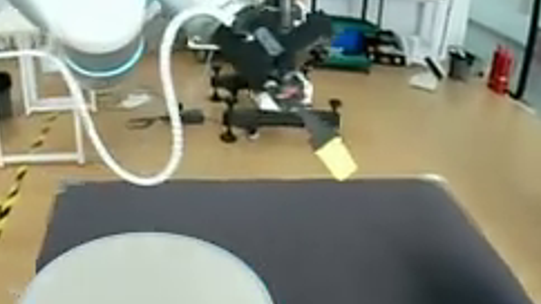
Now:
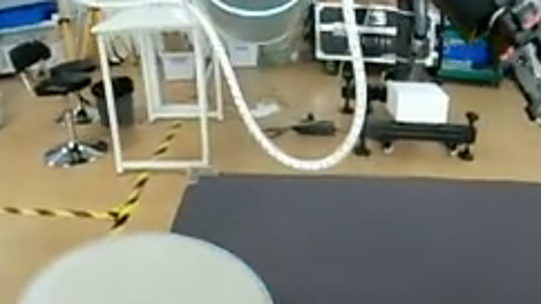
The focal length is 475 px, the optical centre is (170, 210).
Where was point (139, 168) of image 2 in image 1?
[18, 162]
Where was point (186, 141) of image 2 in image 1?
[61, 134]
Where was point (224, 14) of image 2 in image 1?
[80, 71]
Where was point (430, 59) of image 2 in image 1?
hidden
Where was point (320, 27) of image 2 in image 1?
hidden
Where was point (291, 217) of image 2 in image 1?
[138, 216]
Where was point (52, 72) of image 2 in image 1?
out of view
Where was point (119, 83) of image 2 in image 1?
out of view
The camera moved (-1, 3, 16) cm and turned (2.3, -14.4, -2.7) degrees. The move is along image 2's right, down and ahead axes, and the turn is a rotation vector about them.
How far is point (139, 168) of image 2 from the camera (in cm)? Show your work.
Same point in image 1: (18, 162)
Lens distortion: too large to triangulate
Estimated depth ≈ 233.0 cm
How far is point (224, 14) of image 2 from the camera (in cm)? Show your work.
Same point in image 1: (80, 71)
Lens distortion: too large to triangulate
Estimated depth ≈ 39.6 cm
